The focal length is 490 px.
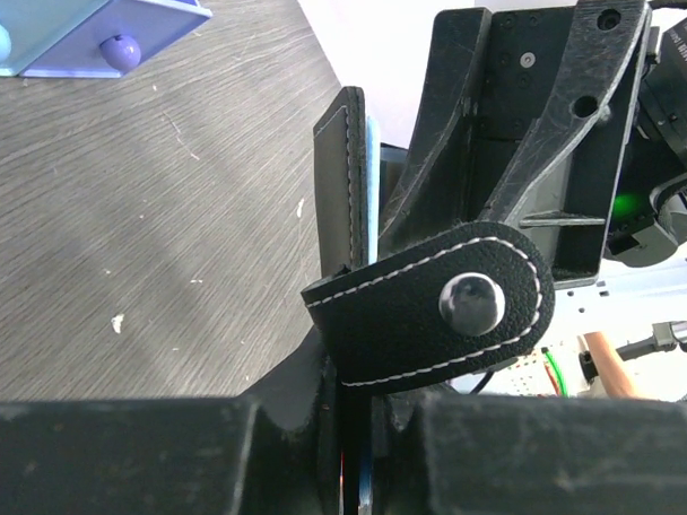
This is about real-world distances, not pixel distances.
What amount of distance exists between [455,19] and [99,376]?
224 millimetres

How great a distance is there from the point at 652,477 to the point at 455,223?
170 millimetres

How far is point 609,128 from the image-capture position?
171 millimetres

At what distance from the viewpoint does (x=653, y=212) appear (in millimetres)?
271

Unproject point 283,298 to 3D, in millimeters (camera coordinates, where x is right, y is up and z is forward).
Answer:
(-47, -32, 382)

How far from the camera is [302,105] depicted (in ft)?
1.772

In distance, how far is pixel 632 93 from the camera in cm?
16.7

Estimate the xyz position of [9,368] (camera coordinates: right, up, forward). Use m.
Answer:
(-0.135, -0.045, 0.201)

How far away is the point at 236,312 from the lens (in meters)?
0.332

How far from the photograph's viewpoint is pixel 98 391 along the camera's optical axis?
9.06 inches

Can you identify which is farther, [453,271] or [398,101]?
[398,101]

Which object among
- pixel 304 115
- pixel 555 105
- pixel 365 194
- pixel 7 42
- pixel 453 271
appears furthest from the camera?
pixel 304 115

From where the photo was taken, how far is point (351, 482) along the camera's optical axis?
91mm

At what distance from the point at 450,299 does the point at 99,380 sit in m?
0.211

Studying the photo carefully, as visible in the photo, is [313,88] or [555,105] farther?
[313,88]

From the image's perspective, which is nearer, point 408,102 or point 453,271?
point 453,271

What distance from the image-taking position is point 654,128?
233 mm

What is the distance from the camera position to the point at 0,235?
0.708ft

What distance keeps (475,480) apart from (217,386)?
0.926 feet

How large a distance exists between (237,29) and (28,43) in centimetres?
27.6

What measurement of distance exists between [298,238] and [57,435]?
40.4 cm

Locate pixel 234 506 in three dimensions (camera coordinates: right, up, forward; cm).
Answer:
(-0.7, -1.7, 3.4)

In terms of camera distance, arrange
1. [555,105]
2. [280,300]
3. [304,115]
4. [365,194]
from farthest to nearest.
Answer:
[304,115] → [280,300] → [555,105] → [365,194]
